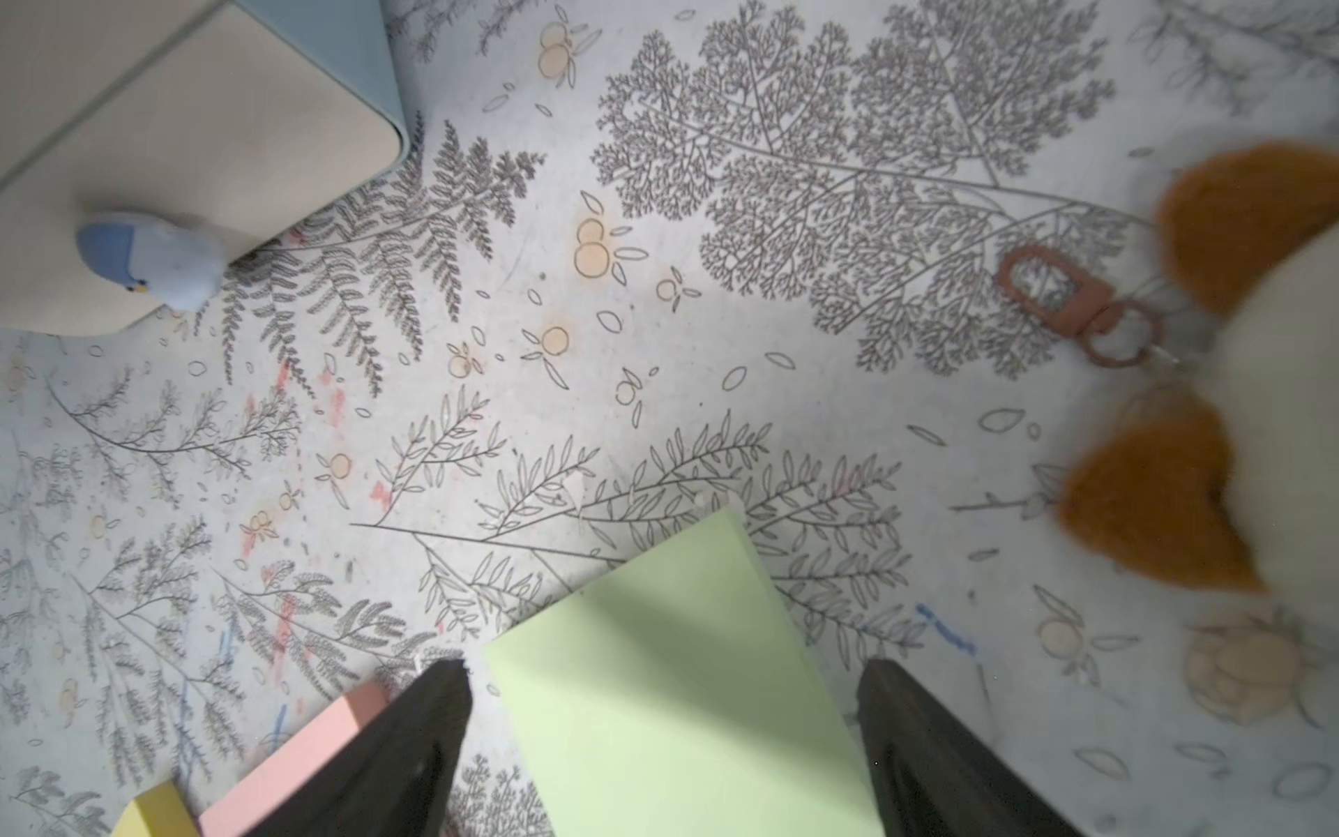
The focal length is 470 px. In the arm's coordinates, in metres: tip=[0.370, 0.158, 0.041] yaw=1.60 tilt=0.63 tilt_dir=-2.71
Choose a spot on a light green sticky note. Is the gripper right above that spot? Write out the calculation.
Light green sticky note: at (676, 722)
Going straight down, the gripper lands at: (688, 651)
Gap right in the picture ≈ -0.003 m
Gap up in the picture ≈ -0.017 m
Picture right, in the arm's axes = (cos(yaw), sin(yaw)) = (cos(1.60), sin(1.60)) = (-0.029, 1.000)
Picture up, in the arm's axes = (-sin(yaw), cos(yaw)) = (-1.000, -0.029)
Move = gap right · picture right + gap up · picture up = -0.003 · (-0.029, 1.000) + (-0.017) · (-1.000, -0.029) = (0.017, -0.003) m
Goal = tip + move = (0.370, 0.158) + (0.017, -0.003) = (0.387, 0.155) m
Distance to move = √(0.017² + (-0.003)²) = 0.017 m
Lined up (within 0.02 m)? 0.017 < 0.02, so yes
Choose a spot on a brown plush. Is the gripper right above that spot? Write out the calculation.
Brown plush: at (1141, 533)
Going straight down, the gripper lands at: (688, 651)
Gap right in the picture ≈ 0.086 m
Gap up in the picture ≈ 0.031 m
Picture right, in the arm's axes = (cos(yaw), sin(yaw)) = (cos(1.60), sin(1.60)) = (-0.029, 1.000)
Picture up, in the arm's axes = (-sin(yaw), cos(yaw)) = (-1.000, -0.029)
Move = gap right · picture right + gap up · picture up = 0.086 · (-0.029, 1.000) + 0.031 · (-1.000, -0.029) = (-0.033, 0.085) m
Goal = tip + move = (0.370, 0.158) + (-0.033, 0.085) = (0.337, 0.243) m
Distance to move = √((-0.033)² + 0.085²) = 0.091 m
Lined up (within 0.02 m)? 0.091 ≥ 0.02, so no
